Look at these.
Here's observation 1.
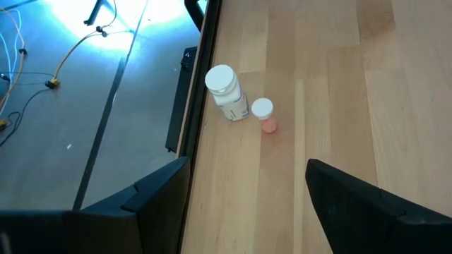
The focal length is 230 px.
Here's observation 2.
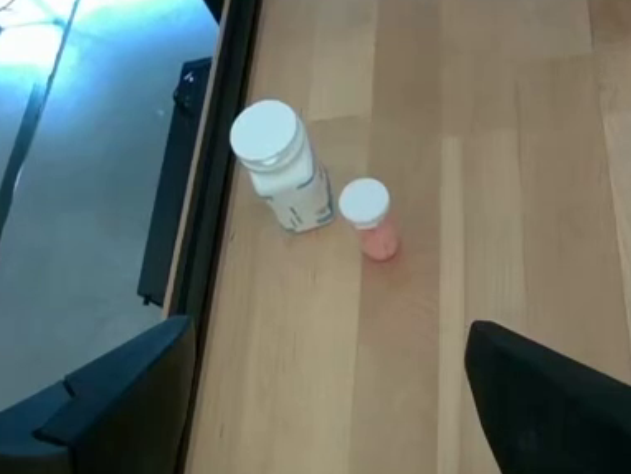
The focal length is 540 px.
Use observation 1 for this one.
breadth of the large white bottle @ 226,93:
4 centimeters
